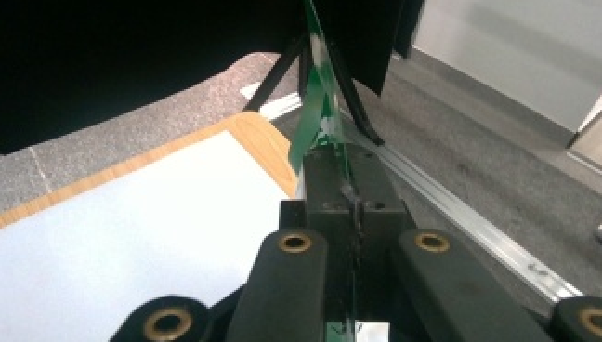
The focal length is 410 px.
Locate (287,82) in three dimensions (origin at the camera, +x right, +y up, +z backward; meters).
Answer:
(-0.059, 0.376, -1.708)

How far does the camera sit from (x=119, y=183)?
1.513ft

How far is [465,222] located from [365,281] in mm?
1264

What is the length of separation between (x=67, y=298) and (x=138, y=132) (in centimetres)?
122.7

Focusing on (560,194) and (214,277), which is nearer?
(214,277)

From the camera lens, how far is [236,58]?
4.766ft

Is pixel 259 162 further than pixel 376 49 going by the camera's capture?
No

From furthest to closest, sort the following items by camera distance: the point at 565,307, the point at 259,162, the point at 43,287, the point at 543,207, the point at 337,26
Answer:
the point at 337,26 → the point at 543,207 → the point at 259,162 → the point at 43,287 → the point at 565,307

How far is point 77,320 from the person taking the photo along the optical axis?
0.356 meters

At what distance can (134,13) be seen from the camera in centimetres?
109.4

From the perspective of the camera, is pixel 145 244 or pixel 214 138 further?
pixel 214 138

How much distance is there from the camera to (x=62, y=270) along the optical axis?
387 mm

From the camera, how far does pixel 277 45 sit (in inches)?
58.30

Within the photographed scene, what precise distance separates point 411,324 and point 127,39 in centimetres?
125.2

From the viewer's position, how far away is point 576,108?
4.593 feet

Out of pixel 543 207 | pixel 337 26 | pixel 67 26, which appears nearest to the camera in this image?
pixel 67 26

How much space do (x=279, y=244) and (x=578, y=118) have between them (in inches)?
65.98

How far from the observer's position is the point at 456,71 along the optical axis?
5.541 ft

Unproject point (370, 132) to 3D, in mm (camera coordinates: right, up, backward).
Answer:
(255, 140, -1474)

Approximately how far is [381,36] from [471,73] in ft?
1.890

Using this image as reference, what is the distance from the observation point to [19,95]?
105.5cm

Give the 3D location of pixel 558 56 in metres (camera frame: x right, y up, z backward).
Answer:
(0.878, 0.390, -1.351)

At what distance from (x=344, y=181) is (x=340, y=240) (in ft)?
0.053
